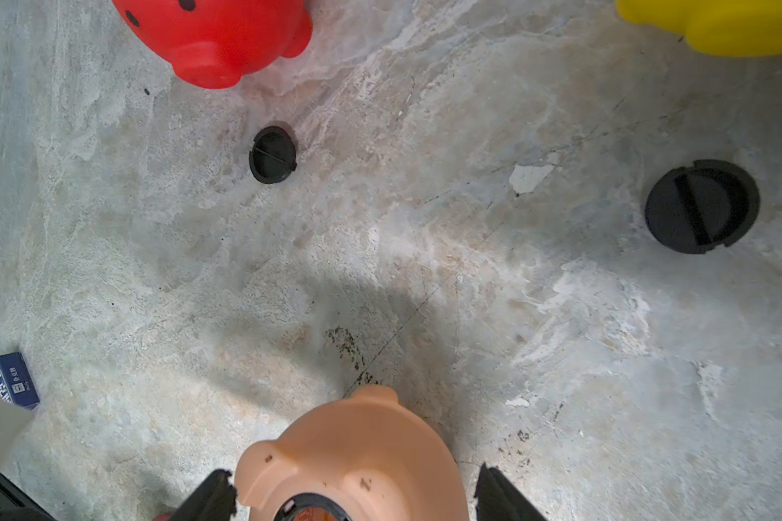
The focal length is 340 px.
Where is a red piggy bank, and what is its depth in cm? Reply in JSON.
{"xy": [221, 36], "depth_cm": 17.3}
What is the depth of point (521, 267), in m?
0.184
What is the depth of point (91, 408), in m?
0.323
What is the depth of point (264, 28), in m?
0.180
